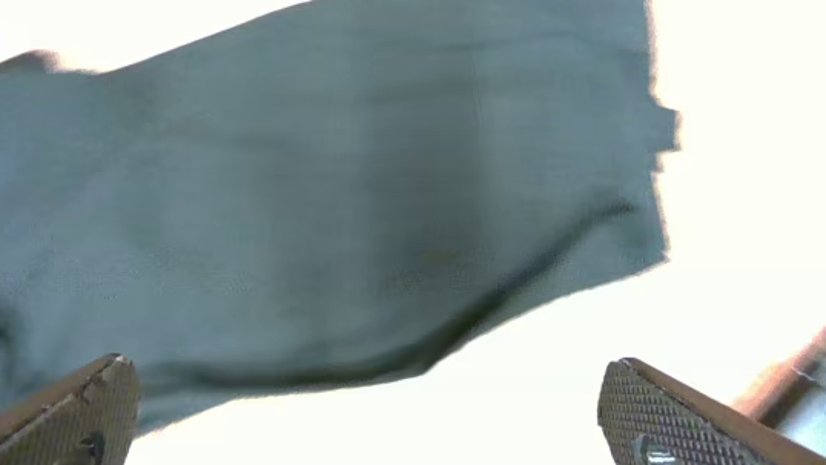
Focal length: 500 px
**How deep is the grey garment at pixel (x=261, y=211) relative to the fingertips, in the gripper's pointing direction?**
7.9in

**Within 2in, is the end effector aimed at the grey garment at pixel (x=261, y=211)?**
no

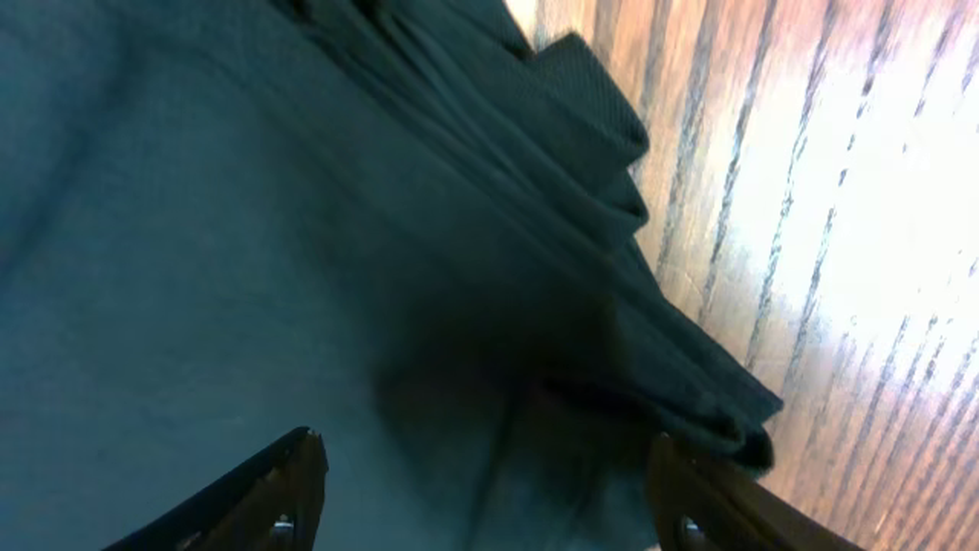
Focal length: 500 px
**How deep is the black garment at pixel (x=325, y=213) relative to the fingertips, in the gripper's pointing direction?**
1.2in

